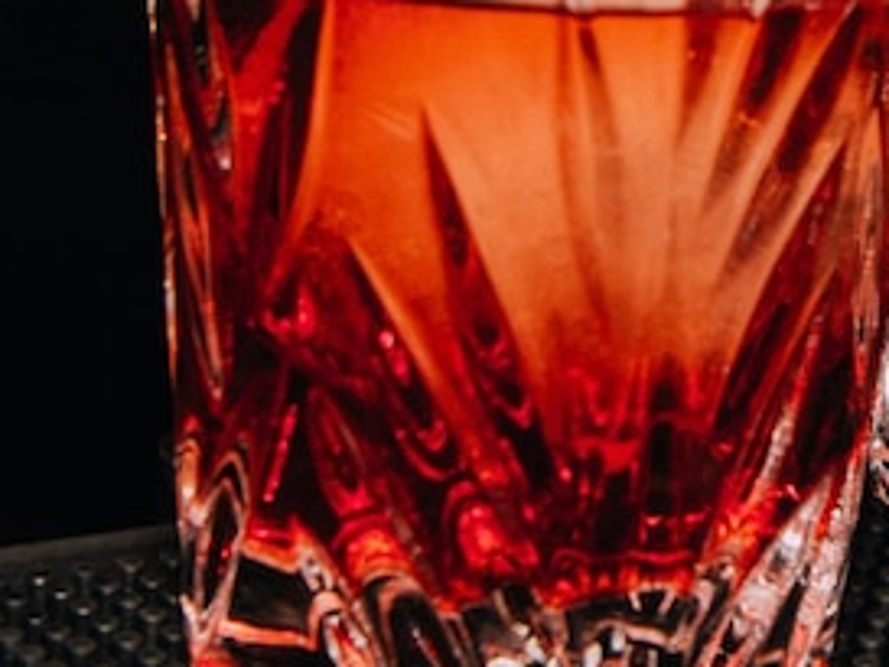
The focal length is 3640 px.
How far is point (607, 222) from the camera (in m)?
0.35
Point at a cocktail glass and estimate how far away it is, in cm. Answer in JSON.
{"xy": [525, 203], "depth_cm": 34.8}
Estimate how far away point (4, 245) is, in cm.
57.2
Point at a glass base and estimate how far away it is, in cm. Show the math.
Position in the image: (522, 655)
Edge pixels: (190, 662), (828, 642)
Size in the image = sqrt((828 - 190)^2 + (662 - 642)^2) = 638 px
Physical size: about 6.2 cm
Distance from the camera = focal length * physical size / size in the image = 3640 * 6.2 / 638 = 35.4 cm
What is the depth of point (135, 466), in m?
0.47
